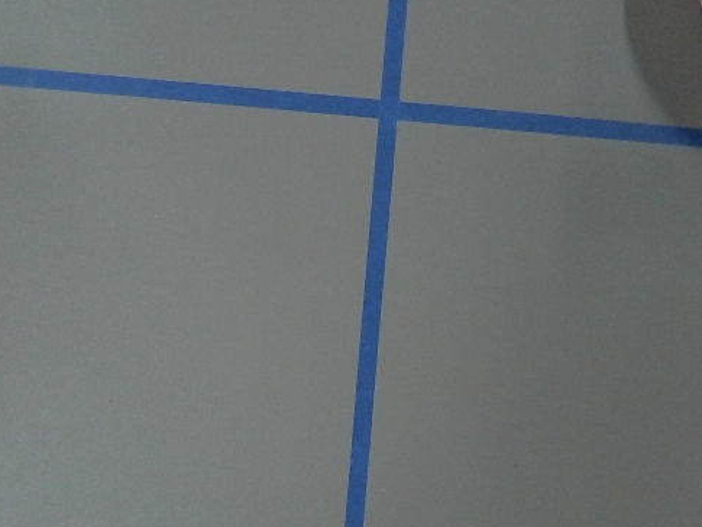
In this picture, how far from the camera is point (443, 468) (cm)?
36 centimeters.
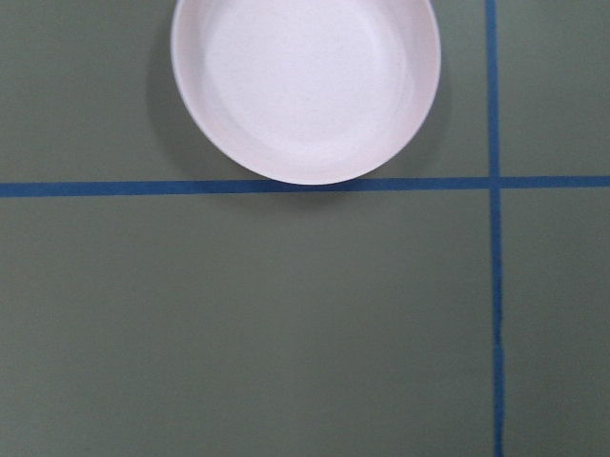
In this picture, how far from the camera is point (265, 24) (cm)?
34 centimeters.
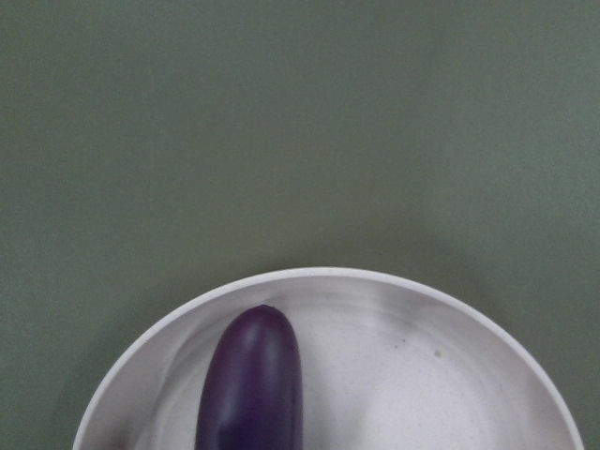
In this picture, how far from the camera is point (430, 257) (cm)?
18 centimeters.
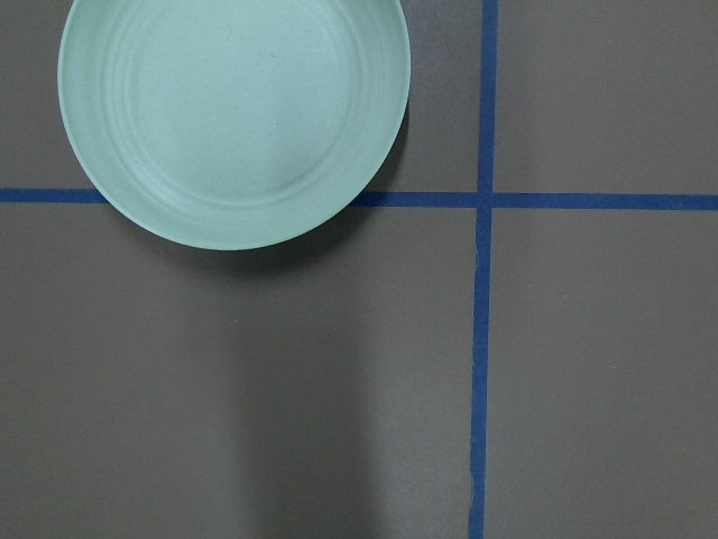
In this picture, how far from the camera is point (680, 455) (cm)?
34 centimeters.
